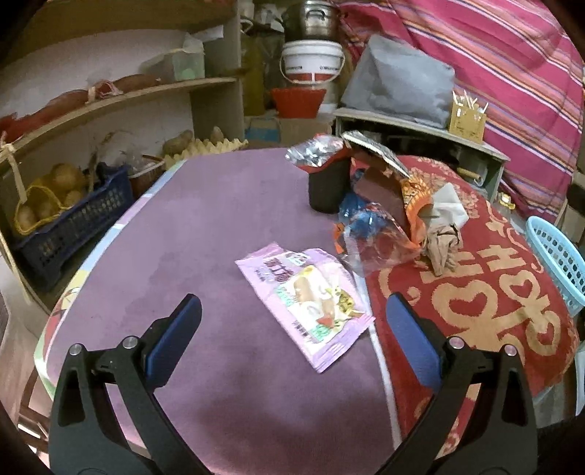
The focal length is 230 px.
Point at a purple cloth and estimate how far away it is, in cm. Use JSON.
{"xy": [242, 396], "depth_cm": 12.1}
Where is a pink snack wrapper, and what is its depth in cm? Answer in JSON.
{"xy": [307, 291], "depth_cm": 16.9}
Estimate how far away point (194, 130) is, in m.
0.86
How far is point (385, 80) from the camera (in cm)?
70.6
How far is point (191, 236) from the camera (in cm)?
26.3
